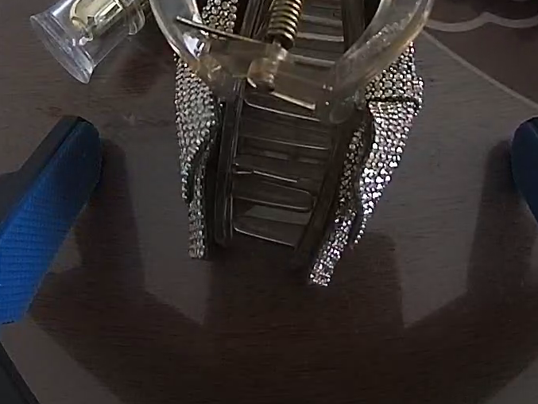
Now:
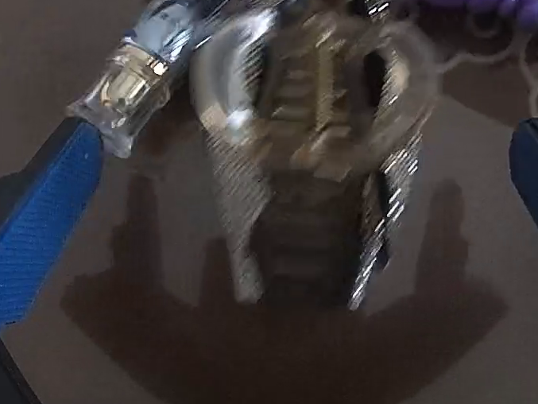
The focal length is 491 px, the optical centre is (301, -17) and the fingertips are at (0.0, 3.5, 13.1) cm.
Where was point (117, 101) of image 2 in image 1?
[85, 19]
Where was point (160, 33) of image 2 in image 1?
out of view
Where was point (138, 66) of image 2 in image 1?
out of view
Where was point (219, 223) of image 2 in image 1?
[180, 166]
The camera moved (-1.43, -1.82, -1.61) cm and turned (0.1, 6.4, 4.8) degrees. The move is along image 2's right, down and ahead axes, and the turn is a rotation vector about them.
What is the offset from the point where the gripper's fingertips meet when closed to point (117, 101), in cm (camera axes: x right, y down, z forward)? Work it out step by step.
In image 1: (85, 19)
Lens distortion: noticeable, but triangulation still works here
Corrected for the turn = (85, 19) rotated by (-0.1, -6.4, -4.8) degrees = (20, 43)
Parallax in x = 20 - 117 = -97 px
Pixels from centre = 20 - 301 = -281 px
Depth = (focal length * move right - pixels from centre * move ahead) / parallax = (491 * (-1.43) - (-281) * (-1.61)) / (-97) = (-702.13 - 452.41) / (-97) = -1154.54 / (-97) = 11.9 cm
Right of the camera: about -4.8 cm
Down from the camera: about 3.1 cm
From the fingertips = (right, down, depth) - fingertips = (-4.8, 3.1, 11.9) - (0.0, 3.5, 13.1) = (-4.8, -0.4, -1.2) cm
Would the fingertips close on that exact spot? maybe
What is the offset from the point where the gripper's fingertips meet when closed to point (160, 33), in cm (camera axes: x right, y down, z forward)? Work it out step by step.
In image 1: out of view, so can't triangulate
Estimated depth: about 12.2 cm
Right of the camera = (x - centre x) * depth / focal length = (160 - 301) * 12.2 / 491 = -3.5 cm
Down from the camera = (y - centre y) * depth / focal length = (33 - (-17)) * 12.2 / 491 = 1.2 cm
From the fingertips = (right, down, depth) - fingertips = (-3.5, 1.2, 12.2) - (0.0, 3.5, 13.1) = (-3.5, -2.3, -0.9) cm
Would the fingertips close on that exact spot? no
